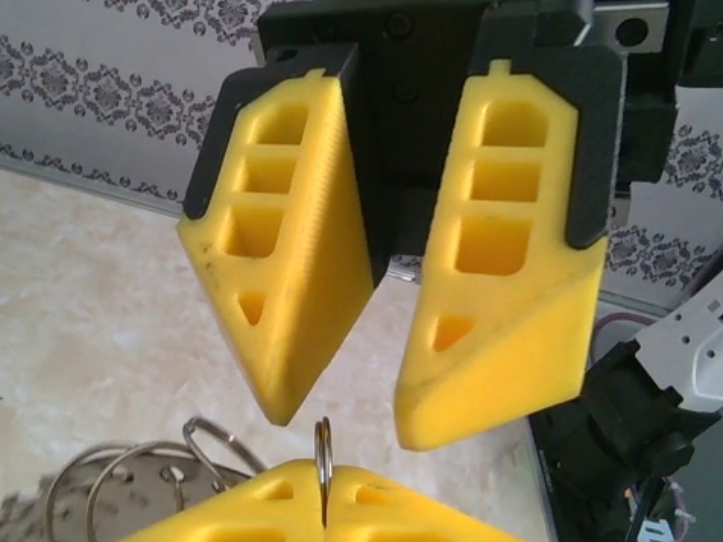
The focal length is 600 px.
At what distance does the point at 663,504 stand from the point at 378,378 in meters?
0.28

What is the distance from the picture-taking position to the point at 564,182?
95 mm

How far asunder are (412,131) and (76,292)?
0.47 m

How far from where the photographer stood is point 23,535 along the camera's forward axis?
36.0cm

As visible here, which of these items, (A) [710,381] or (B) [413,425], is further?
(A) [710,381]

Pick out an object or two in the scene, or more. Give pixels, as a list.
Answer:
- thin grey metal keyring (322, 453)

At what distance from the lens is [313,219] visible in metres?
0.11

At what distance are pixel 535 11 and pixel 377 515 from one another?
0.09 metres

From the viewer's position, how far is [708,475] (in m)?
0.61

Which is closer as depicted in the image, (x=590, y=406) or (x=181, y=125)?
(x=590, y=406)

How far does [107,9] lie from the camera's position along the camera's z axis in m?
0.60

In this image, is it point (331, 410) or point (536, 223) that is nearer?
point (536, 223)

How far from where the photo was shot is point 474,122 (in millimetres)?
104

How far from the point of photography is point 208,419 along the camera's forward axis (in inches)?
18.43

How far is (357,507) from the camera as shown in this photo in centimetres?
7.6

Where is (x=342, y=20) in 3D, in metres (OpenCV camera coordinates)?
(-0.004, -0.054, 0.128)

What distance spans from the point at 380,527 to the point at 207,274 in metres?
0.05

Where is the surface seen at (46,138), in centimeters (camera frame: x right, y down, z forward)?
(-37.8, -15.9, 69.1)
